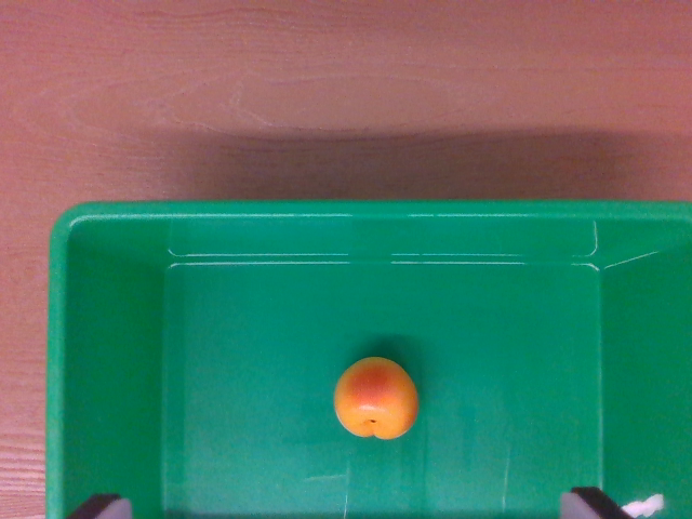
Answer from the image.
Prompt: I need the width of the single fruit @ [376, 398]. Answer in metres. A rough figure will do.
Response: 0.06 m

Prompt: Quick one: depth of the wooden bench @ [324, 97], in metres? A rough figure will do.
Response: 0.53 m

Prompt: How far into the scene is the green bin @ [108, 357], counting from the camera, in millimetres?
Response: 449 mm

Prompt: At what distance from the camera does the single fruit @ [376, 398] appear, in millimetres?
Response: 464 mm

